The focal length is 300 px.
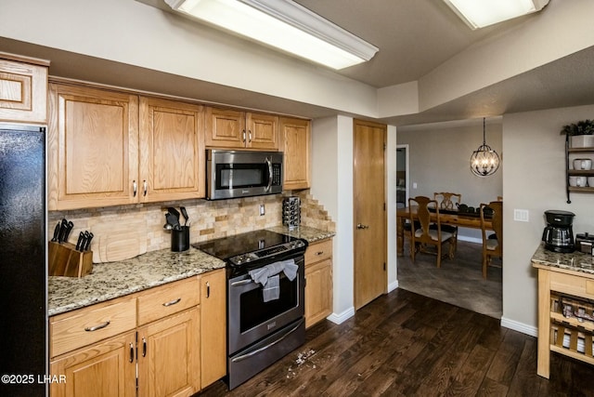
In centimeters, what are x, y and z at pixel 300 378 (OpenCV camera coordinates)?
(2, 135, 226)

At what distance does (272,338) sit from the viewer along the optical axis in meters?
2.42

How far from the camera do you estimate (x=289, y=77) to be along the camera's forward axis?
88.0 inches

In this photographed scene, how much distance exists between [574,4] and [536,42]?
21cm

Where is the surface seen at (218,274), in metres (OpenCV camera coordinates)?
(-0.55, 0.53, 2.11)

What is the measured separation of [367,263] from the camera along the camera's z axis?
3.48m

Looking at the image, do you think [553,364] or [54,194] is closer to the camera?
[54,194]

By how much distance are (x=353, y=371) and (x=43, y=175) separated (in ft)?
7.73

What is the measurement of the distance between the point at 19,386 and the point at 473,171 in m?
6.57

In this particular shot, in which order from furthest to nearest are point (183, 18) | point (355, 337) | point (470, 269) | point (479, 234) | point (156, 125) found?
point (479, 234), point (470, 269), point (355, 337), point (156, 125), point (183, 18)

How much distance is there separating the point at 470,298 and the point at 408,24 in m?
3.20

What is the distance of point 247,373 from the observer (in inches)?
88.4

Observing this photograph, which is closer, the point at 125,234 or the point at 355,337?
the point at 125,234

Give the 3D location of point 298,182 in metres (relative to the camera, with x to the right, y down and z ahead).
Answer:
(0.01, -0.16, 3.15)

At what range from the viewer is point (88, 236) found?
75.2 inches

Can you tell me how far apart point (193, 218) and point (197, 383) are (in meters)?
1.24

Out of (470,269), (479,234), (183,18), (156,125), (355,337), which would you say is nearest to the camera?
(183,18)

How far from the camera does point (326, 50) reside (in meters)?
1.93

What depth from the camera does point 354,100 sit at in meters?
2.85

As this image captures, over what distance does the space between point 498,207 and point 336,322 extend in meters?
2.74

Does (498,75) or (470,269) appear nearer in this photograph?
(498,75)

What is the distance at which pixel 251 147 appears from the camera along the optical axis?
2.66 metres

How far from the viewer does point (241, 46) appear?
1919 mm
